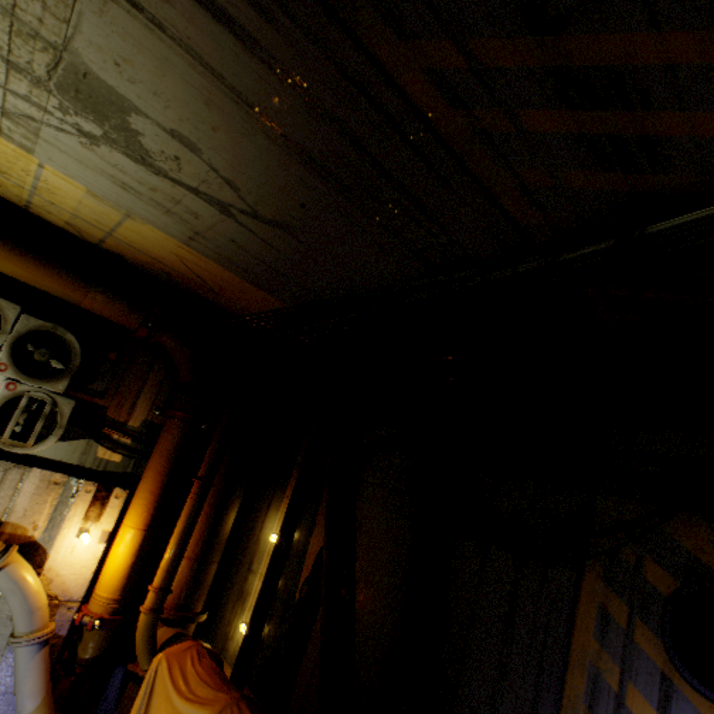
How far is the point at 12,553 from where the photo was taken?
565cm

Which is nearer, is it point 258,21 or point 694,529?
point 258,21

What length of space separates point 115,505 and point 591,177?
7.04m

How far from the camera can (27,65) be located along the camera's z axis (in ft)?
11.3

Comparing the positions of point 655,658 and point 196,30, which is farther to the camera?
point 655,658

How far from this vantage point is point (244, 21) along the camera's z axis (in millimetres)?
2528

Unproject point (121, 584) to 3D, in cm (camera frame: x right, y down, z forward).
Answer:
(-332, 322, 639)

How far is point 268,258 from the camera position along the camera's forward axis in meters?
5.24

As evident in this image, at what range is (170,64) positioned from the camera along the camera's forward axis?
298cm

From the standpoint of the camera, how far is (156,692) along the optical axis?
5460 mm

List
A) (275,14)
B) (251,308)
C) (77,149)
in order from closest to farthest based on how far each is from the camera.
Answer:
(275,14) < (77,149) < (251,308)

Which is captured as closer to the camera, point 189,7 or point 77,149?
point 189,7

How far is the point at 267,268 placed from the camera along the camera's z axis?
552cm

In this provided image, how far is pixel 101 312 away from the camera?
6.49 m

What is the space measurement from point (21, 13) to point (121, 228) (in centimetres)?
295

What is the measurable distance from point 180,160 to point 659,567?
5214 mm

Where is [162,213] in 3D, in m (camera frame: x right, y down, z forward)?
(-2.09, -1.54, 5.00)

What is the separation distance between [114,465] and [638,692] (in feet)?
22.9

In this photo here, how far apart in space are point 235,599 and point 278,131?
715 centimetres

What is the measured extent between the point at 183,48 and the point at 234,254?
270 centimetres

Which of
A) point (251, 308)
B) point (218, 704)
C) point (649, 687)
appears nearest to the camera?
point (649, 687)

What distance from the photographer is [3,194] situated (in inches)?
233

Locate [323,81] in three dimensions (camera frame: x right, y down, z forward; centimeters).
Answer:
(-19, -161, 272)
